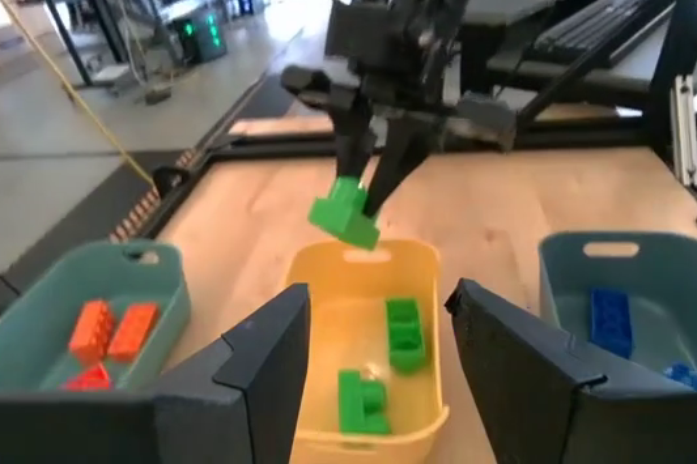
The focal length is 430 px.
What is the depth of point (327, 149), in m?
0.73
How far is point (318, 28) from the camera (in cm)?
513.0
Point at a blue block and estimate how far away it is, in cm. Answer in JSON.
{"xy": [610, 330], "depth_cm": 37.3}
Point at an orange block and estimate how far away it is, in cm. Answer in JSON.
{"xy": [136, 326], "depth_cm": 44.6}
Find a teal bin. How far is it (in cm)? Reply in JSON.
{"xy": [127, 273], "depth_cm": 49.3}
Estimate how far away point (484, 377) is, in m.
0.09
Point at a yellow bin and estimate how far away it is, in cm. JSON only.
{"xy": [355, 277], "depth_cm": 44.9}
